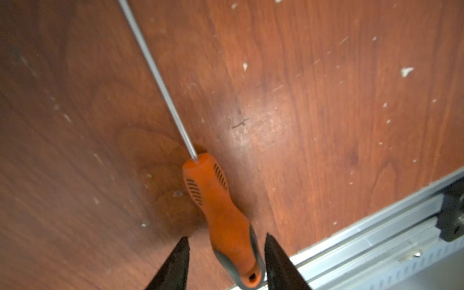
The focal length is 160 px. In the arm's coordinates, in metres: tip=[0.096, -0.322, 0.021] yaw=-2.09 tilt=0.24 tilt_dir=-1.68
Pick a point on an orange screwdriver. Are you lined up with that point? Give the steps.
Orange screwdriver: pixel (220, 208)
Going straight down, the gripper lands at: (227, 242)
Error right in the picture ≈ -0.003 m
Error up in the picture ≈ 0.022 m
Picture right, in the arm's axes = (cos(yaw), sin(yaw)) = (cos(-2.09), sin(-2.09)) = (-0.496, -0.868)
Picture up, in the arm's axes = (-sin(yaw), cos(yaw)) = (0.868, -0.496)
Move = error right * picture right + error up * picture up = -0.003 * (-0.496, -0.868) + 0.022 * (0.868, -0.496) = (0.021, -0.008) m
Goal = tip + move = (0.096, -0.322) + (0.021, -0.008) = (0.117, -0.330) m
Length of the move = sqrt(0.021^2 + (-0.008)^2) = 0.022 m
Lined up (within 0.02 m)? 0.022 >= 0.02, so no
